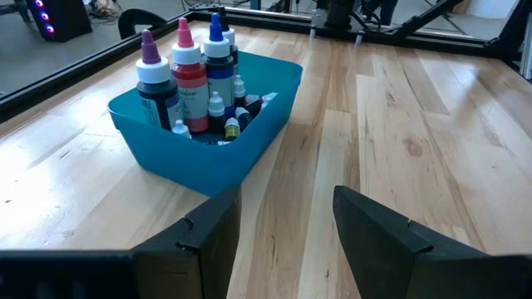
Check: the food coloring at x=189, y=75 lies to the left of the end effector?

Yes

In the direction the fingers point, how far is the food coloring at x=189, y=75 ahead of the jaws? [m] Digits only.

0.178

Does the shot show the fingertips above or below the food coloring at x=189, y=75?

Below

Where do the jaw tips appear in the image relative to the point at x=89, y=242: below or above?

Above

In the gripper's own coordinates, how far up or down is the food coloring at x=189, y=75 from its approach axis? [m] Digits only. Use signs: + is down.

-0.035

